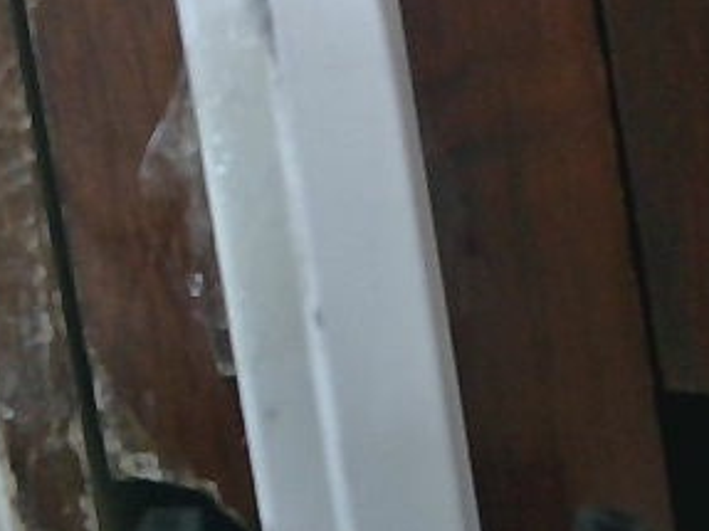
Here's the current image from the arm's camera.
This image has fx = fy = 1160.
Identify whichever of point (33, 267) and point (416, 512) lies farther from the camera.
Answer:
point (33, 267)
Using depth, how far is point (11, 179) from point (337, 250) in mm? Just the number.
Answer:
56
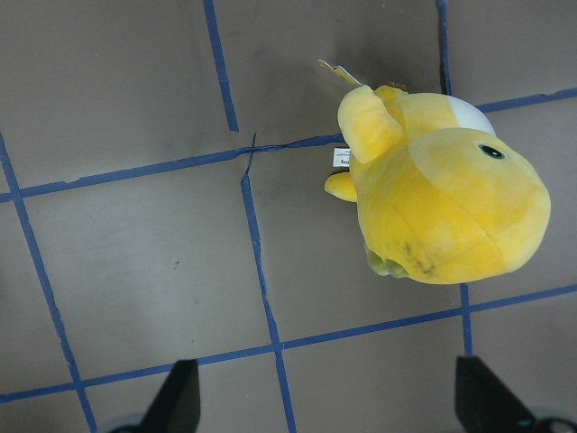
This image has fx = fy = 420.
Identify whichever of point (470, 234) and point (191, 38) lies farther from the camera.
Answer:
point (191, 38)
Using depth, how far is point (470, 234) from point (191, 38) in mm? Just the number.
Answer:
334
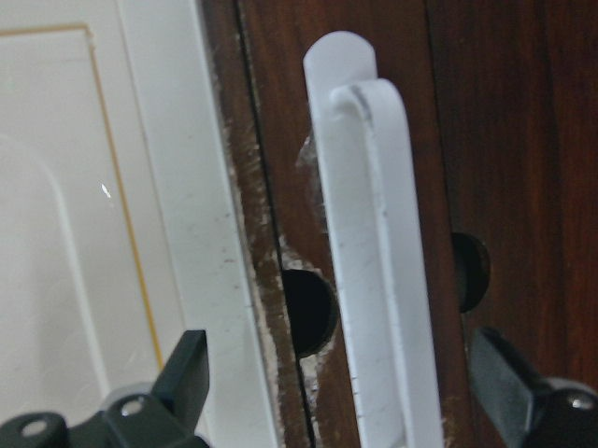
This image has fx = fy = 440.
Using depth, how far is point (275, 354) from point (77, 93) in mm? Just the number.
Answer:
124
